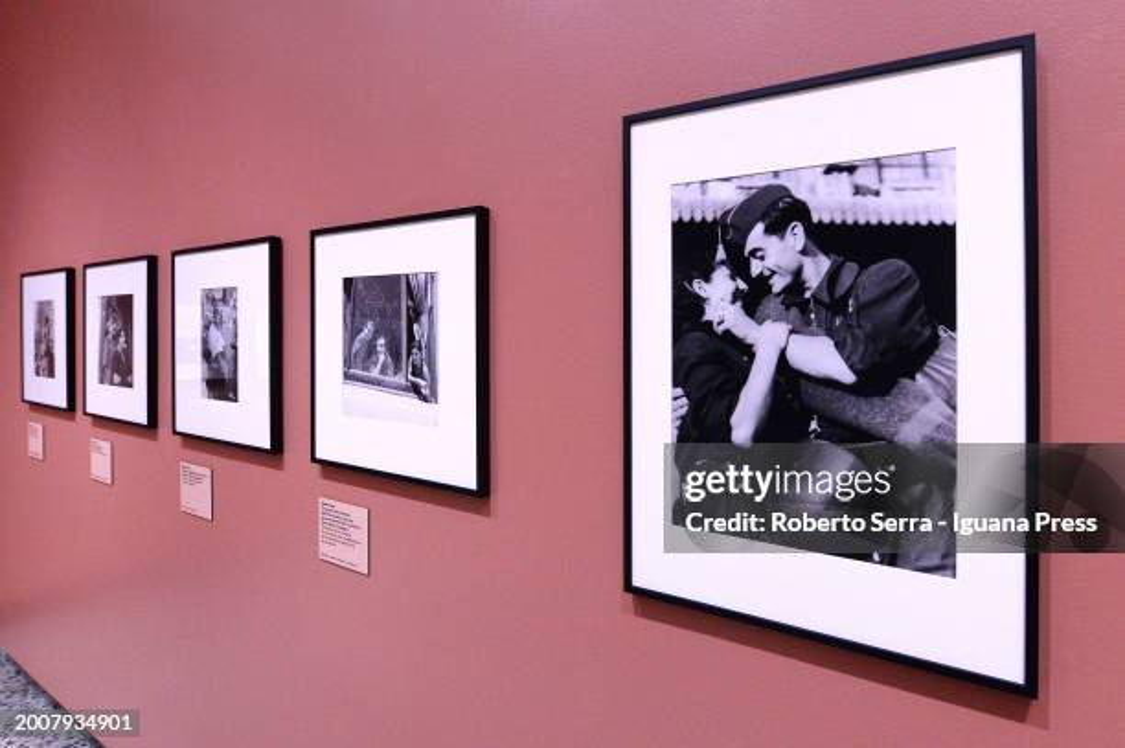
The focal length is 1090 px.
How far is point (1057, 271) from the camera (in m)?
1.327
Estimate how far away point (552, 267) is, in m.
1.835
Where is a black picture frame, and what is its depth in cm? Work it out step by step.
Position in the image: (1030, 344)
Endpoints: (859, 647), (881, 63)
Size in pixels = √((881 − 859)² + (647 − 63)²) = 584 px
Actual size ≈ 70.6 cm
Distance from the camera = focal length × actual size / size in pixels = 1090 × 70.6 / 584 = 131.8 cm
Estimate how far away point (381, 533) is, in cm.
221.7
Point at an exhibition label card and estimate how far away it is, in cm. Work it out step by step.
Position in the image: (344, 535)
Endpoints: (329, 498), (355, 570)
Size in pixels = √((355 − 329)² + (570 − 498)²) = 77 px
Actual size ≈ 16.1 cm
Distance from the camera = focal length × actual size / size in pixels = 1090 × 16.1 / 77 = 227.9 cm
